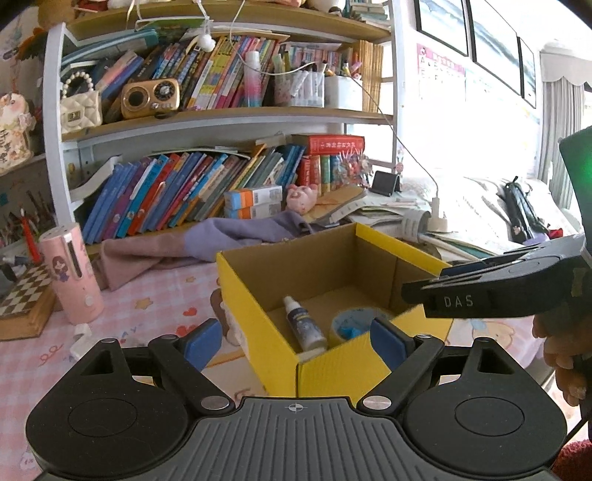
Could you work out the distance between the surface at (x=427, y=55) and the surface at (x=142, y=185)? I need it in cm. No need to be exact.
144 cm
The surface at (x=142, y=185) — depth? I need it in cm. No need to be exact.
60 cm
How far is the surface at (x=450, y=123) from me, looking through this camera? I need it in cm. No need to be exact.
128 cm
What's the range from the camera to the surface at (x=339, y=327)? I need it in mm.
356 mm
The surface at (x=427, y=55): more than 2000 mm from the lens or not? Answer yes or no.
No
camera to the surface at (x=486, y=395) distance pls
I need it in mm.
53 mm
